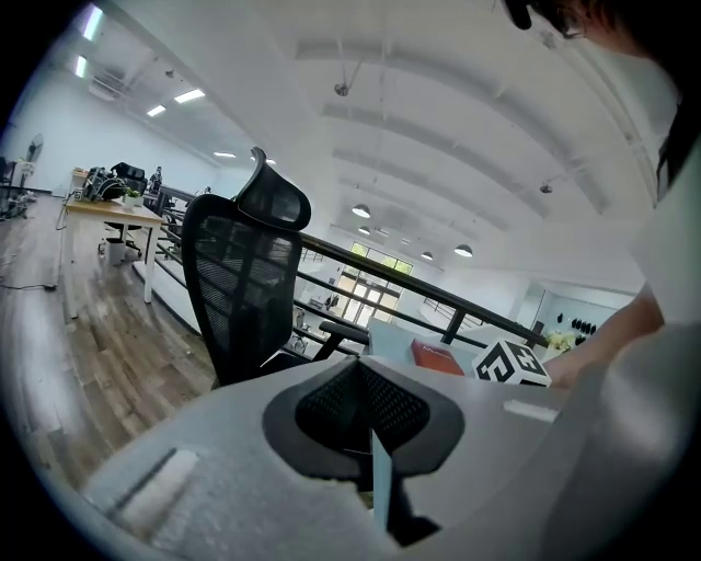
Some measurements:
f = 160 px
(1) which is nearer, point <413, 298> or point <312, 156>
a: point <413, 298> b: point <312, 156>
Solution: b
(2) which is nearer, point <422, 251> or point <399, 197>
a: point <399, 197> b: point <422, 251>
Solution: a
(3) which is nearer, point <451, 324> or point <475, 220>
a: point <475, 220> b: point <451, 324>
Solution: b
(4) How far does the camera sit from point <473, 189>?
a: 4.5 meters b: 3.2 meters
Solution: b
